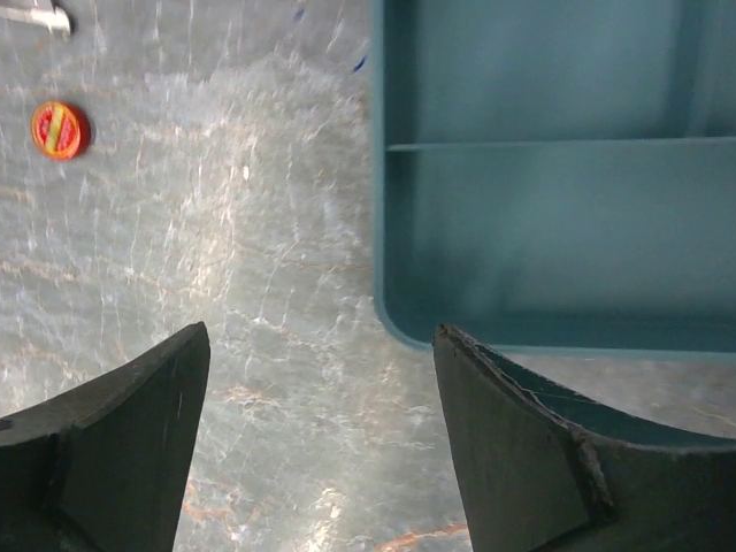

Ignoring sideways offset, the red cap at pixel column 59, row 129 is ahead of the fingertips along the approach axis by 11.2 cm.
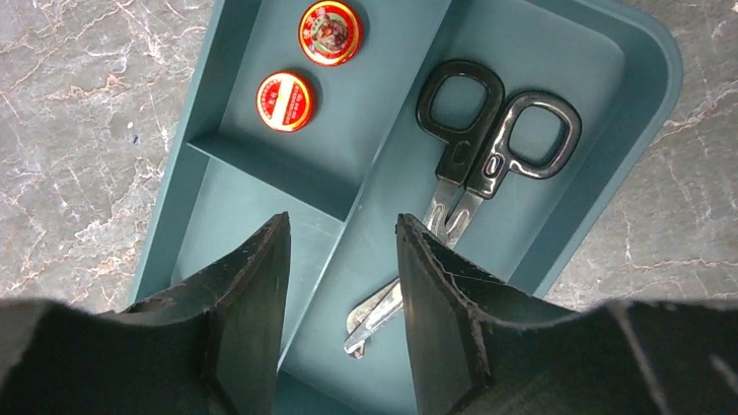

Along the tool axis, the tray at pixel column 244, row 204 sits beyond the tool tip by 3.9 cm.
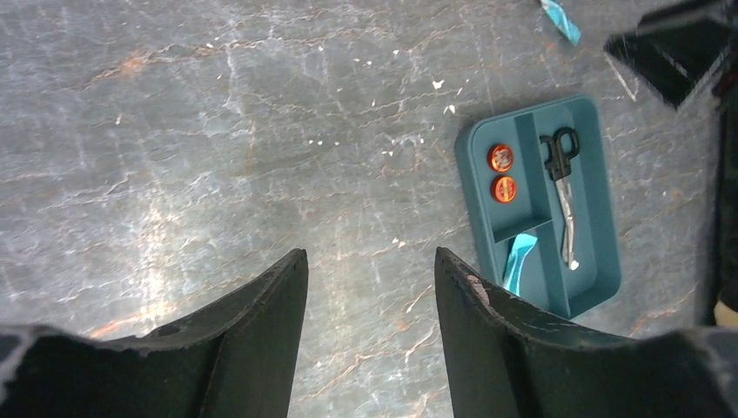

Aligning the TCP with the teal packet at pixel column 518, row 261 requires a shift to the right.
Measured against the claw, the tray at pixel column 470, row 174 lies right.
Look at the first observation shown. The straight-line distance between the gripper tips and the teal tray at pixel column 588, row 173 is 12.8 cm.
